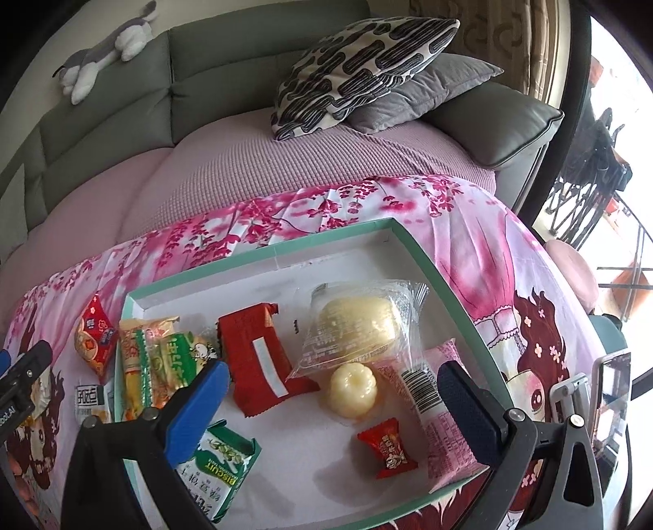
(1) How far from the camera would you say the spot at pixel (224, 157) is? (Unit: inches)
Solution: 15.4 in
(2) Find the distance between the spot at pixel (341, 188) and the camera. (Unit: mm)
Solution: 322 mm
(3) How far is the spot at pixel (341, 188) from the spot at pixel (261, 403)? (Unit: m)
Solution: 0.277 m
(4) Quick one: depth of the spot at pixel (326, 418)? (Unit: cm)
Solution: 16.0 cm
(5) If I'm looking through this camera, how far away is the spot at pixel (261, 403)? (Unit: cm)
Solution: 15.7 cm
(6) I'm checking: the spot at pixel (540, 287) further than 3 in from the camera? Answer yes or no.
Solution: Yes
